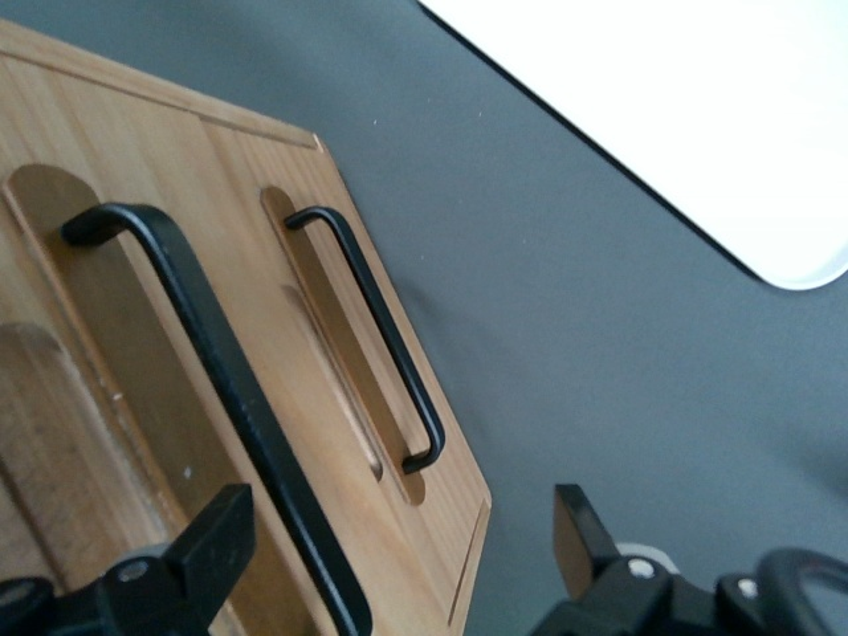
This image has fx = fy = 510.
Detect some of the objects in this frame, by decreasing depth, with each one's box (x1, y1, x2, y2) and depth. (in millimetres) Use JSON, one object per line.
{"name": "white board", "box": [421, 0, 848, 289], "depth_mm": 340}
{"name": "wooden box", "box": [0, 23, 490, 636], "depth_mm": 148}

